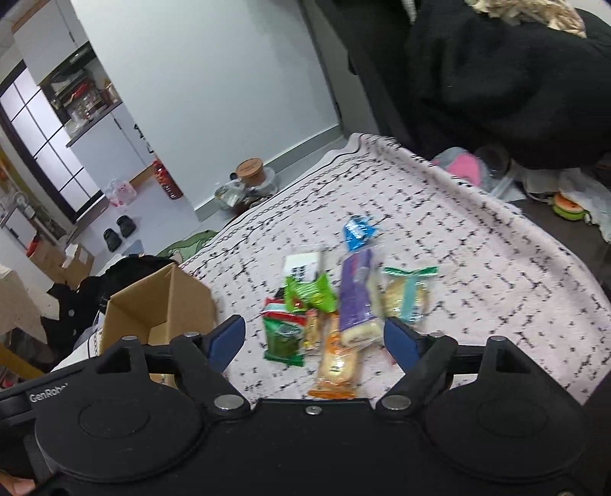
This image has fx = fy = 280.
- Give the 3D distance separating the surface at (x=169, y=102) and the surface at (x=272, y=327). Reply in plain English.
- The surface at (x=169, y=102) and the surface at (x=272, y=327) are 120.8 centimetres apart.
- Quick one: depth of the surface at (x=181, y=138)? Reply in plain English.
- The surface at (x=181, y=138) sits 116.8 centimetres from the camera.
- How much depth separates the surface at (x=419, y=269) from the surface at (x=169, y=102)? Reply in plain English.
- The additional distance from the camera to the surface at (x=169, y=102), beyond the surface at (x=419, y=269), is 72.6 centimetres.
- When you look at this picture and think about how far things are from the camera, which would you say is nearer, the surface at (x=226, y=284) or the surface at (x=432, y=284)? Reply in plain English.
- Measured from the camera, the closer of the surface at (x=226, y=284) and the surface at (x=432, y=284) is the surface at (x=432, y=284).
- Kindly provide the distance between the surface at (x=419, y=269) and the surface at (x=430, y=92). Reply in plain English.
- The straight-line distance between the surface at (x=419, y=269) and the surface at (x=430, y=92) is 25.3 centimetres.
